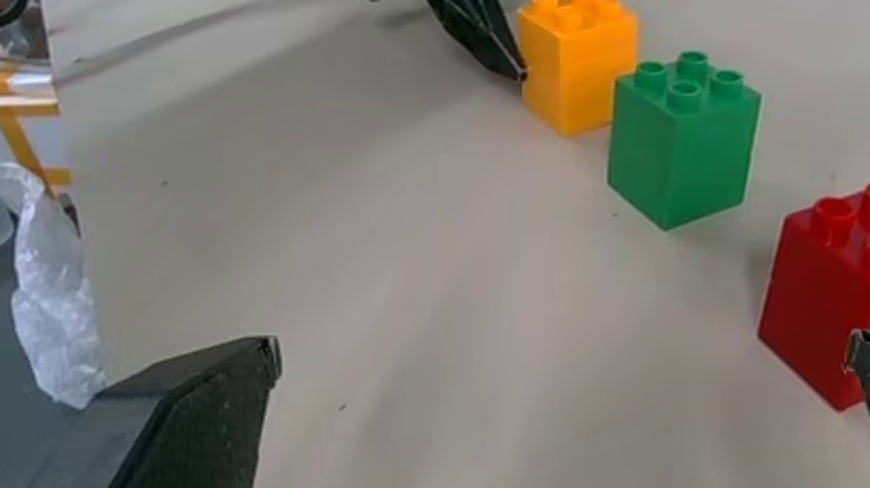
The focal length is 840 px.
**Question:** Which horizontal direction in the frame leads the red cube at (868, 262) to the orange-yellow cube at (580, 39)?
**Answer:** Left

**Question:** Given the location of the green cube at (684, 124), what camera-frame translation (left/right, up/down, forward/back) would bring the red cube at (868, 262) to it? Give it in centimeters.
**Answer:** Left 2.8 cm, up 4.0 cm, forward 5.8 cm

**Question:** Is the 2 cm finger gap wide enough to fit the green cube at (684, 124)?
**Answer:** No

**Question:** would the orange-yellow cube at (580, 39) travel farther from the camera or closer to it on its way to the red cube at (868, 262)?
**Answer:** Closer

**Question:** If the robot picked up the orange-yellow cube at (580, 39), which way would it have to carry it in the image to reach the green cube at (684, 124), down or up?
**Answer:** Down

